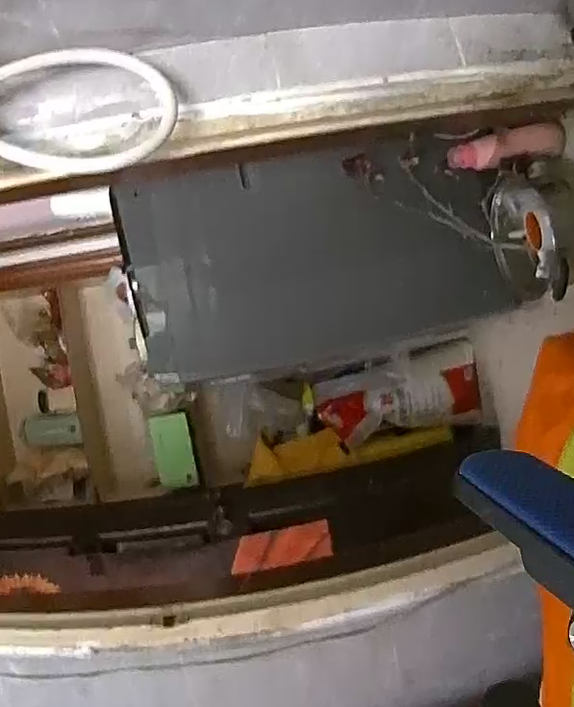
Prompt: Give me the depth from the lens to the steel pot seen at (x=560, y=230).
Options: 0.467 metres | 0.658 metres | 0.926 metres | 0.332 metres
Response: 0.926 metres

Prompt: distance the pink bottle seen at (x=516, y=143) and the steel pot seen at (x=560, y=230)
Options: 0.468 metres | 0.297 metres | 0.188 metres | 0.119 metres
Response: 0.188 metres

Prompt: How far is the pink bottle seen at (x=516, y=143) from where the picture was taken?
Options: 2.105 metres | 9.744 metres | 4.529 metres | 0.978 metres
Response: 0.978 metres

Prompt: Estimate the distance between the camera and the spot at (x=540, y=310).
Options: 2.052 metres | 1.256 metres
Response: 1.256 metres

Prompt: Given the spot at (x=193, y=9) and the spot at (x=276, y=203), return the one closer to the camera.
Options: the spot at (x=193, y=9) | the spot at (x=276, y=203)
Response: the spot at (x=193, y=9)

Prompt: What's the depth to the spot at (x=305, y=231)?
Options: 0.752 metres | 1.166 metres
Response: 1.166 metres

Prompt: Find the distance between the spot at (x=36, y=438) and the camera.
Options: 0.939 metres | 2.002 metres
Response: 2.002 metres

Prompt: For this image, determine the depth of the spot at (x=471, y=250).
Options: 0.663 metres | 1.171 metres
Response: 1.171 metres

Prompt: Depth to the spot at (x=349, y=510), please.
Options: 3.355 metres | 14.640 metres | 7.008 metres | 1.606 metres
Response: 1.606 metres

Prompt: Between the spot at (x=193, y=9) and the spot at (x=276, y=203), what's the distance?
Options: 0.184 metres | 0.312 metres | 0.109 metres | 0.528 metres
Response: 0.528 metres

